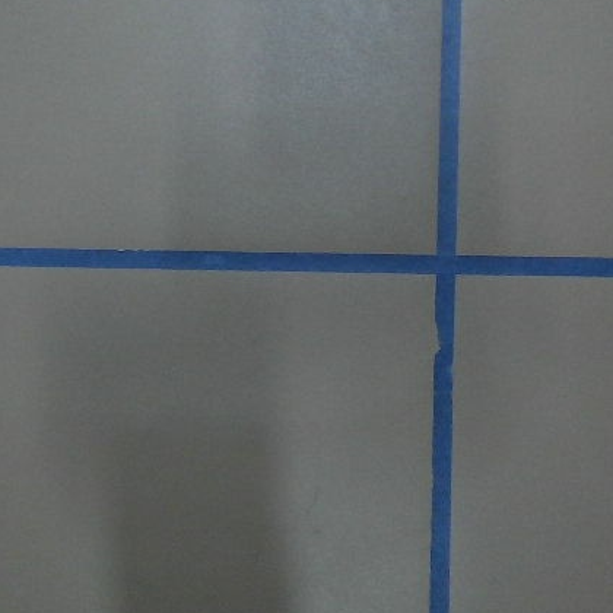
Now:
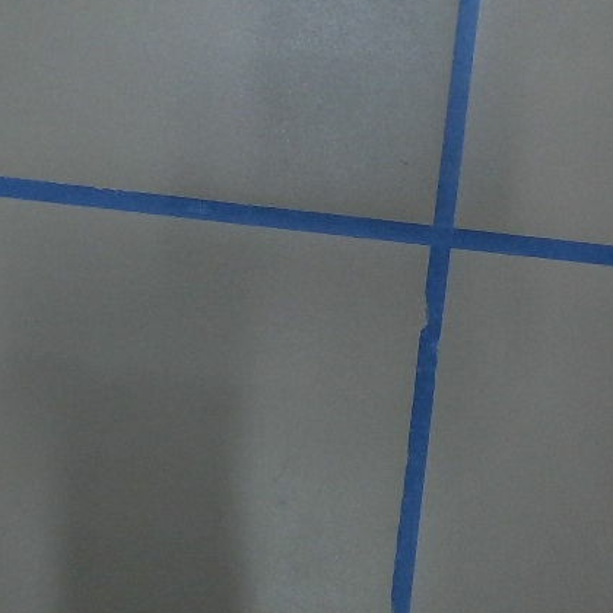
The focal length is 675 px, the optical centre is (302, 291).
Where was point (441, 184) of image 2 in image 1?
[440, 215]
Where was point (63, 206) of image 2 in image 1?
[89, 269]
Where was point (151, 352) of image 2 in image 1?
[181, 398]
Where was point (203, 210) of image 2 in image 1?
[218, 261]
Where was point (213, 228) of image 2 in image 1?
[229, 277]
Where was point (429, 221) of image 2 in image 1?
[433, 251]
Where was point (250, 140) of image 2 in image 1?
[256, 192]
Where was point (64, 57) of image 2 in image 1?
[79, 132]
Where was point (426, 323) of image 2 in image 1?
[439, 348]
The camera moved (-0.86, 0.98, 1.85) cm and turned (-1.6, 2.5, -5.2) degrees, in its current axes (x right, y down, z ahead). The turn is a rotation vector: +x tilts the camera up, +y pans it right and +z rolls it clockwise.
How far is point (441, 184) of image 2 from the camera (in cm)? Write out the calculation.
Same point in image 1: (440, 215)
Lens distortion: small
Corrected for the turn = (440, 215) rotated by (1.6, -2.5, 5.2) degrees = (417, 208)
Parallax in x = 417 - 441 = -24 px
Pixels from centre = 417 - 302 = 115 px
Depth = (focal length · move right - pixels from centre · move ahead) / parallax = (675 · (-0.86) - 115 · 1.85) / (-24) = (-580.5 - 212.75) / (-24) = -793.25 / (-24) = 33.1 cm
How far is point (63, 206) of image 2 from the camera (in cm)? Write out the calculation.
Same point in image 1: (89, 269)
Lens distortion: small
Corrected for the turn = (89, 269) rotated by (1.6, -2.5, 5.2) degrees = (60, 229)
Parallax in y = 229 - 206 = 23 px
Pixels from centre = 229 - 291 = -62 px
Depth = (focal length · move down - pixels from centre · move ahead) / parallax = (675 · 0.98 - (-62) · 1.85) / 23 = (661.5 - (-114.7)) / 23 = 776.2 / 23 = 33.7 cm
